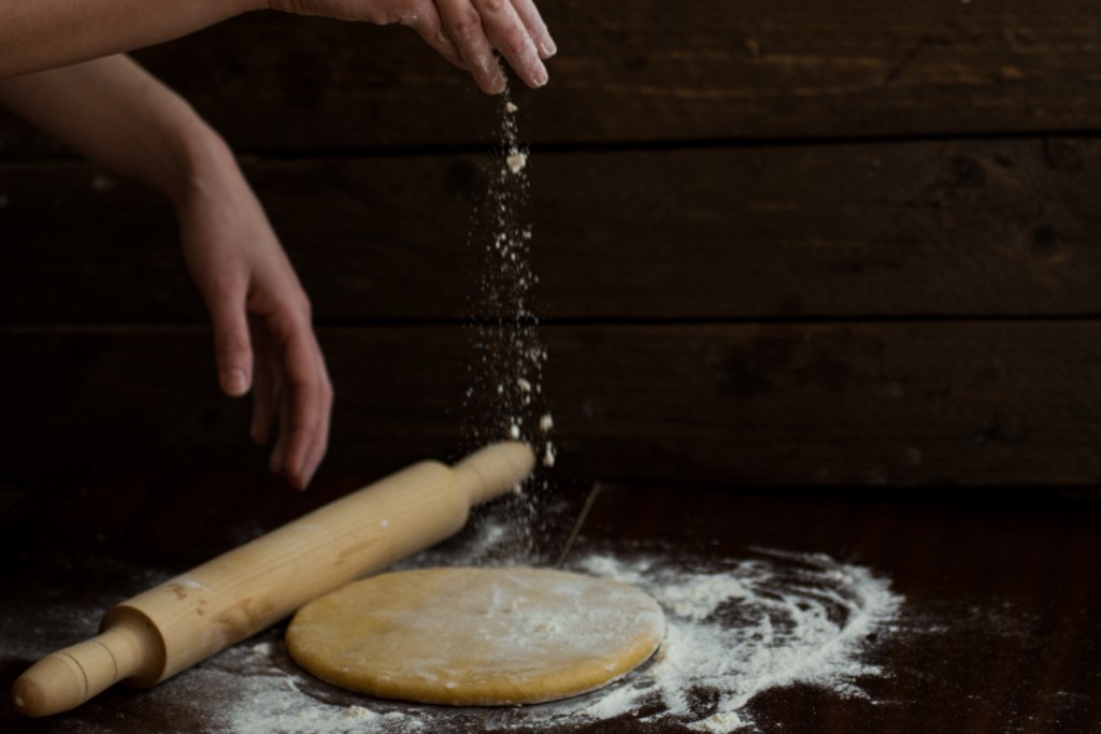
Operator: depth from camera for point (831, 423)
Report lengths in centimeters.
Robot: 186.3
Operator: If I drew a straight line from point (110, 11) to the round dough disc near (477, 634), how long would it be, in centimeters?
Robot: 44.9
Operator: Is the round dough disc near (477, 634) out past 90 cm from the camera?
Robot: yes
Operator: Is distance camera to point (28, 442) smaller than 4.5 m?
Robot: yes
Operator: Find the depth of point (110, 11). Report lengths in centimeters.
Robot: 128.3
